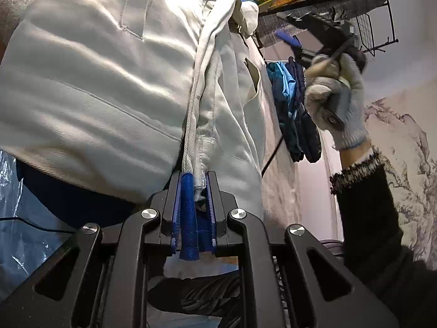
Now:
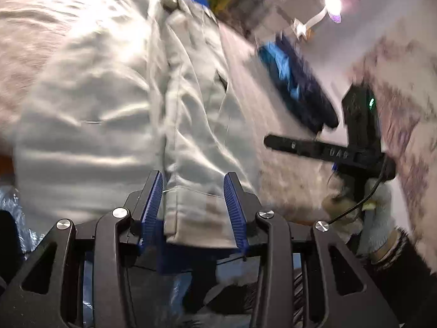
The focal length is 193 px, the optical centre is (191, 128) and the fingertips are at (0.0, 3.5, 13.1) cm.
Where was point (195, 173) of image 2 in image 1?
[230, 131]
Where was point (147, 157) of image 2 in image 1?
[182, 99]
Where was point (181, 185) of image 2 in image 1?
[215, 138]
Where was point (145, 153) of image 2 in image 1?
[181, 94]
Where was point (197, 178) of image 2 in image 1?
[229, 136]
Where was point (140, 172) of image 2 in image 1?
[172, 110]
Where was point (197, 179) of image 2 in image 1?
[228, 138]
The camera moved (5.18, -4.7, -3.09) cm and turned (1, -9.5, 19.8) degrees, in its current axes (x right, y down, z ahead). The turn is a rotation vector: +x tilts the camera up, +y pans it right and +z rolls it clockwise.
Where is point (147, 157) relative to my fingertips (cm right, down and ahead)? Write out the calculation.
Match in image 1: (182, 99)
Lens distortion: small
With the camera's turn undone = (182, 99) rotated by (-1, 9.5, -19.8) degrees = (205, 102)
Disparity in x = 205 - 147 = 58 px
Pixels from centre = 205 - 191 = 14 px
Depth = (focal length * move right - pixels from centre * move ahead) / disparity = (193 * 5.18 - 14 * (-3.09)) / 58 = (999.74 - (-43.26)) / 58 = 1043 / 58 = 18.0 cm
Right of the camera ≈ -4.2 cm
Down from the camera ≈ 2.8 cm
From the fingertips = (right, down, depth) - fingertips = (-4.2, 2.8, 18.0) - (0.0, 3.5, 13.1) = (-4.2, -0.7, 4.9) cm
Between the fingers? no
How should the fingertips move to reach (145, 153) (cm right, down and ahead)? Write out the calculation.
Match in image 1: (181, 94)
Lens distortion: small
With the camera's turn undone = (181, 94) rotated by (-1, 9.5, -19.8) degrees = (202, 97)
Disparity in x = 202 - 145 = 57 px
Pixels from centre = 202 - 191 = 11 px
Depth = (focal length * move right - pixels from centre * move ahead) / disparity = (193 * 5.18 - 11 * (-3.09)) / 57 = (999.74 - (-33.99)) / 57 = 1033.73 / 57 = 18.1 cm
Right of the camera = (x - centre x) * depth / focal length = (145 - 191) * 18.1 / 193 = -4.3 cm
Down from the camera = (y - centre y) * depth / focal length = (153 - 128) * 18.1 / 193 = 2.3 cm
From the fingertips = (right, down, depth) - fingertips = (-4.3, 2.3, 18.1) - (0.0, 3.5, 13.1) = (-4.3, -1.2, 5.0) cm
Between the fingers? no
